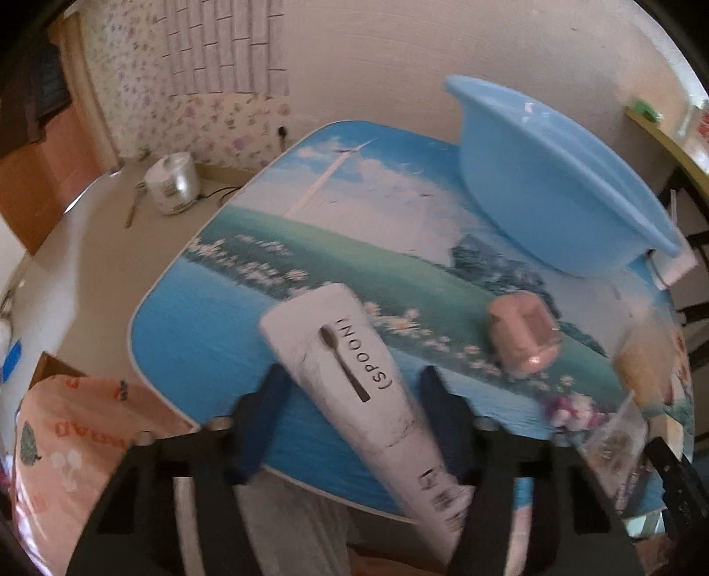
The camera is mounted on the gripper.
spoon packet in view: true
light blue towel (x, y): not visible
